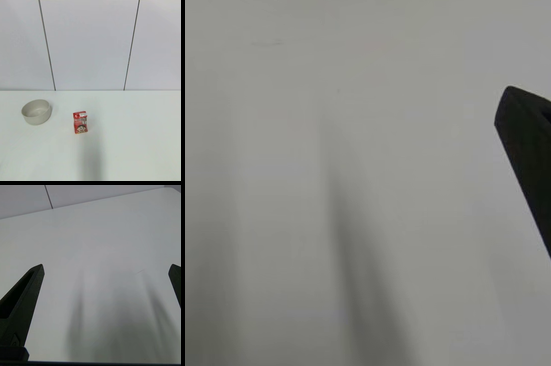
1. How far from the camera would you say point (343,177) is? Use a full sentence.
From where the picture was taken, point (343,177) is about 25.7 cm away.
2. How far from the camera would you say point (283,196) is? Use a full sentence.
From where the picture was taken, point (283,196) is about 24.5 cm away.
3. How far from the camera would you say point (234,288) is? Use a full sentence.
From where the picture was taken, point (234,288) is about 21.1 cm away.
